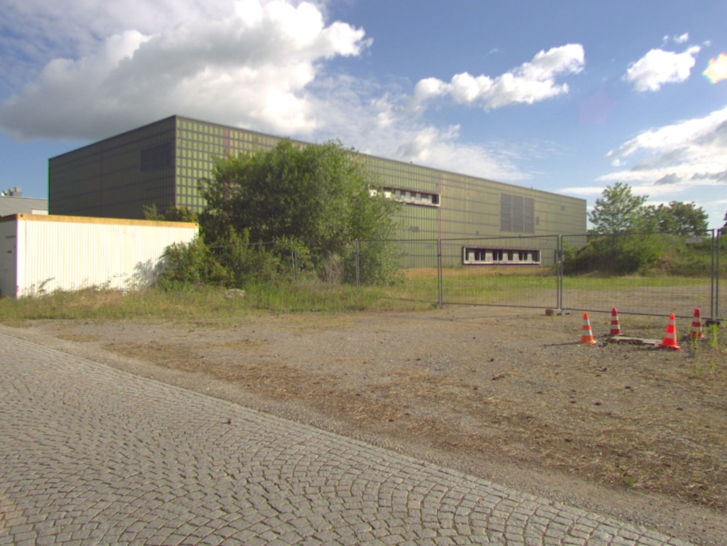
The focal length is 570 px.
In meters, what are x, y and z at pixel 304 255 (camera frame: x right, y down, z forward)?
(-2.21, -0.63, 21.02)

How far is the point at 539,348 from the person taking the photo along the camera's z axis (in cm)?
901

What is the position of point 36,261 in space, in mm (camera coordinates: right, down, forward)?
(-9988, -347, 17108)

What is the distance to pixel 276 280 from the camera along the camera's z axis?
2197 centimetres

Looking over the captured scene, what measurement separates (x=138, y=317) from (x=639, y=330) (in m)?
11.1

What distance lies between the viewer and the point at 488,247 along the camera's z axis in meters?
63.8

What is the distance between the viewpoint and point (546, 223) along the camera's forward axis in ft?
246

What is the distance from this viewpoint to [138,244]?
766 inches

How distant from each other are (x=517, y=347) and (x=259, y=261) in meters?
14.3

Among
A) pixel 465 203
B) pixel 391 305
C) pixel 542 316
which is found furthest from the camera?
pixel 465 203

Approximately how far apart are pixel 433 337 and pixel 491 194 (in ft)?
186

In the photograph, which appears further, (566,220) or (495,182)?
(566,220)

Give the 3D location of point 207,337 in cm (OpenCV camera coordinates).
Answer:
(-292, 116, 1064)

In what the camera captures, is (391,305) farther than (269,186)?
No

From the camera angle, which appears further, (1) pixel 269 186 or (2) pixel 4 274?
(1) pixel 269 186

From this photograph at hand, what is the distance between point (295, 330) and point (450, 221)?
4849 cm

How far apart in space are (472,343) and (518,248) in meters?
61.5

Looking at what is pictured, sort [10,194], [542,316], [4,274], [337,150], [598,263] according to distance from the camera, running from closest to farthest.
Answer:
[542,316]
[4,274]
[337,150]
[598,263]
[10,194]

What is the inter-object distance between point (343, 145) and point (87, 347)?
19.8 metres

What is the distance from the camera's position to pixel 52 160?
165 ft

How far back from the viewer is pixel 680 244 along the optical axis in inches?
2286

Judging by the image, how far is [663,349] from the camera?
8.66 meters

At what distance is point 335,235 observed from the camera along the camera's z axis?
81.9 ft
